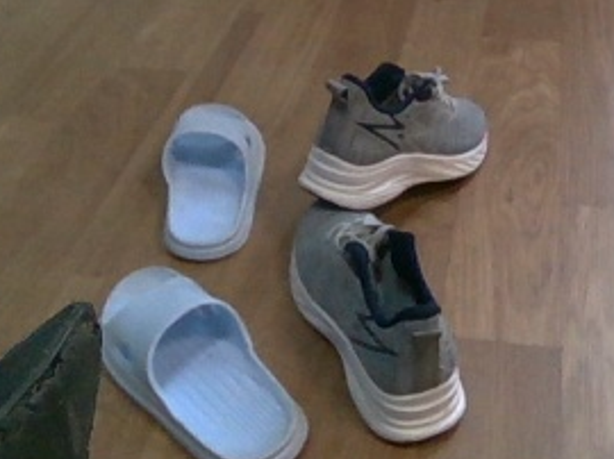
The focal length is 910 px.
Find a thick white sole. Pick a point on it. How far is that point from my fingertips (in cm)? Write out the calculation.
Where the fingertips would meet: at (474, 336), depth ≈ 10.0 cm
Thick white sole: at (349, 185), depth ≈ 84.4 cm
Ahead = object depth − fingertip depth = 84.4 − 10.0 = 74.4 cm
Right of the fingertips ≈ -5.8 cm
Down from the fingertips ≈ 2.6 cm
Total distance = √(ahead² + right² + down²) = √(74.4² + (-5.8)² + 2.6²) = 74.7 cm
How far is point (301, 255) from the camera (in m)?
0.78
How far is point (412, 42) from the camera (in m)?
1.22
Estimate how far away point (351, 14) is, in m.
1.29
